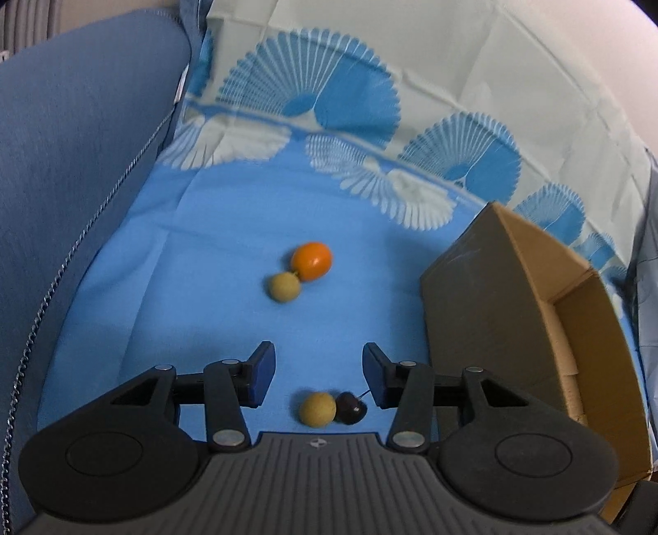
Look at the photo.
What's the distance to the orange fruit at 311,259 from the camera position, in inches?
Looks like 11.1 in.

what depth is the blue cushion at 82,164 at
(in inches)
Its depth is about 6.6 in.

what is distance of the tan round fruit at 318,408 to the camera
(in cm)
The tan round fruit at 318,408 sits about 21.2 cm away.

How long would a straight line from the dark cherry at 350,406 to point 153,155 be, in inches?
About 14.0 in, straight-line.

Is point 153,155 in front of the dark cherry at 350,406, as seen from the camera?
No

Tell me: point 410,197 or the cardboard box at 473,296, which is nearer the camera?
That would be the cardboard box at 473,296.

